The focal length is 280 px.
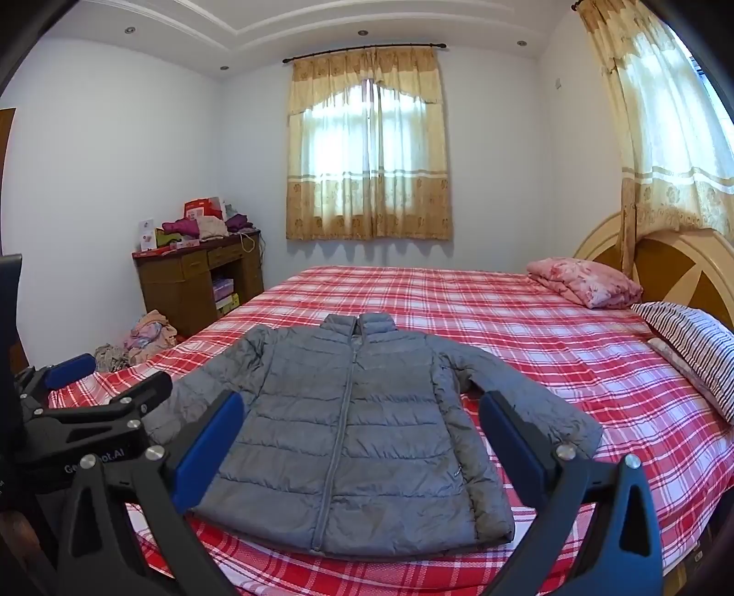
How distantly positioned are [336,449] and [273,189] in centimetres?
269.5

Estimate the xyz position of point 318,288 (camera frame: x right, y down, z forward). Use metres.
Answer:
(-0.181, -0.113, 1.300)

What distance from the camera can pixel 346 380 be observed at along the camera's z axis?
1.833 feet

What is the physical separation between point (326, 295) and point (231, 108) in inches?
108.57

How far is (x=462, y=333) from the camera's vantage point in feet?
2.630

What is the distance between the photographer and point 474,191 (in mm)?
2171

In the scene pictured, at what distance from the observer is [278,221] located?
2.632m

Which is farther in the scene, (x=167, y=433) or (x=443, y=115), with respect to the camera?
(x=443, y=115)

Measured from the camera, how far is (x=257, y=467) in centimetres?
35.4

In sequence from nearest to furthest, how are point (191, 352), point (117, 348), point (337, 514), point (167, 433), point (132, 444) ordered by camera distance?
point (132, 444) < point (337, 514) < point (167, 433) < point (191, 352) < point (117, 348)

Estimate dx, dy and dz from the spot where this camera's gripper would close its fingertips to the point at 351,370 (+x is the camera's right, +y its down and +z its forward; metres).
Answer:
(-0.015, 0.087, 0.470)

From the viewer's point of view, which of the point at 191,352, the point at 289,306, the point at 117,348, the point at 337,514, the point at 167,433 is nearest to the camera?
the point at 337,514

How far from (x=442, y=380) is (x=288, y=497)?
14.16 inches

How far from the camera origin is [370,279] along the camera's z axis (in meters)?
1.427

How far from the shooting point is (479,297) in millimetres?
1111

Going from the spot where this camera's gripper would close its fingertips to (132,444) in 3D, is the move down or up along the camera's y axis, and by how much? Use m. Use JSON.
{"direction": "down", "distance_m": 0.022}

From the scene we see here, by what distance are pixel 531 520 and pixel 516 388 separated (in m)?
0.288

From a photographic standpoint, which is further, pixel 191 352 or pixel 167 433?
pixel 191 352

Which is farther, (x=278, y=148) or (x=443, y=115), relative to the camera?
(x=278, y=148)

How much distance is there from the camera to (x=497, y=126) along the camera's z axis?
6.223 feet

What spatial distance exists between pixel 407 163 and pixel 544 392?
2240mm

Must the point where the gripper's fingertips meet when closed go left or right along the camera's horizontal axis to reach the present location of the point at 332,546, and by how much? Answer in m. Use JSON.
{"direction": "left", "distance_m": 0.030}

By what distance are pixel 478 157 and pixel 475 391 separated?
2321 millimetres

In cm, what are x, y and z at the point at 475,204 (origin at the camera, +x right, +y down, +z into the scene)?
(103.7, -96.1, 220.8)

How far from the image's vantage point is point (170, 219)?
2.071 metres

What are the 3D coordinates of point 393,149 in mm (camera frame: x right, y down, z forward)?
(316, -1425, 2152)

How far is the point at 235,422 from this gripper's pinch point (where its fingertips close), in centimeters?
6.0
